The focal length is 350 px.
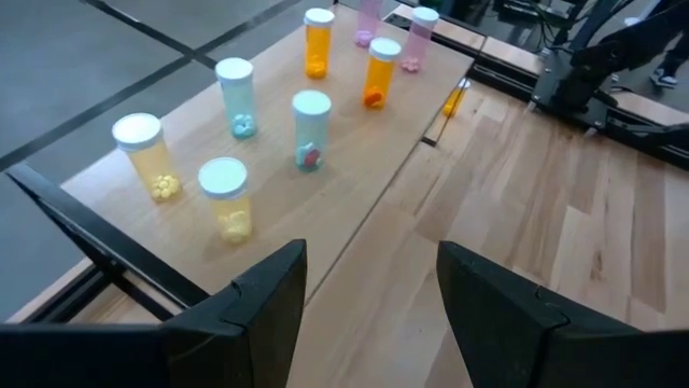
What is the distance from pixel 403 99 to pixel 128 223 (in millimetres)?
267

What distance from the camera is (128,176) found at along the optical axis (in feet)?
0.858

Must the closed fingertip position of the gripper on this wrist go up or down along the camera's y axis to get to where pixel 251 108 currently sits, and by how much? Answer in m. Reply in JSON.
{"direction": "up", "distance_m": 0.091}

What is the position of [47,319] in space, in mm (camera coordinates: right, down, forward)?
(-275, 113, 317)

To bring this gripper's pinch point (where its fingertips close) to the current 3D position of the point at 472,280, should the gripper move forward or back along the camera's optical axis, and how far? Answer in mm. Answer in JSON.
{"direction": "back", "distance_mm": 26}

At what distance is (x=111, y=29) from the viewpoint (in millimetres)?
2027

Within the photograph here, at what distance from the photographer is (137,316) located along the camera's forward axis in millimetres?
340

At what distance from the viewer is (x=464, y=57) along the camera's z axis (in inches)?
16.65

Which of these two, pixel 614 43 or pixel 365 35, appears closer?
pixel 365 35

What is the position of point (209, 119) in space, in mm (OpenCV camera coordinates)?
(-122, -69, 309)

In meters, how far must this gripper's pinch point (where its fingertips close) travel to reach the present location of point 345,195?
0.168

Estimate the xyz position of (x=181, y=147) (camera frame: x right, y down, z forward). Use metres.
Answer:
(-0.136, -0.041, 0.285)

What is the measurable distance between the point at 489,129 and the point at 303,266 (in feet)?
1.821

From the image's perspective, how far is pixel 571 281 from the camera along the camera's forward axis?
0.421 meters

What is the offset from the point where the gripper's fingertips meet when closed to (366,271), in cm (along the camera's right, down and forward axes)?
(1.3, 6.6, 29.0)

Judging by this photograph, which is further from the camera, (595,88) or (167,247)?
(595,88)

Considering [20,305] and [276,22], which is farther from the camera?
[276,22]

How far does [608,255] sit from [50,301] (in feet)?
2.078

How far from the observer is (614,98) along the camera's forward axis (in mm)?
643

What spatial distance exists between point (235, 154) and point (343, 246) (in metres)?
0.120

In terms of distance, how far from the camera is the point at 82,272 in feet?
1.132

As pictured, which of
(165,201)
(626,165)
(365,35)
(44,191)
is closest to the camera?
(44,191)

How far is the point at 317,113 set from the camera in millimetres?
240

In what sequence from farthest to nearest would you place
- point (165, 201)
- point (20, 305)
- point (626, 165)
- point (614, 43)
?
point (20, 305) → point (626, 165) → point (614, 43) → point (165, 201)

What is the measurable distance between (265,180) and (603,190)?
515 millimetres

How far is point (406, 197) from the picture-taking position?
47.0 centimetres

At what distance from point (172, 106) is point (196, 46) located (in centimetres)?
52.4
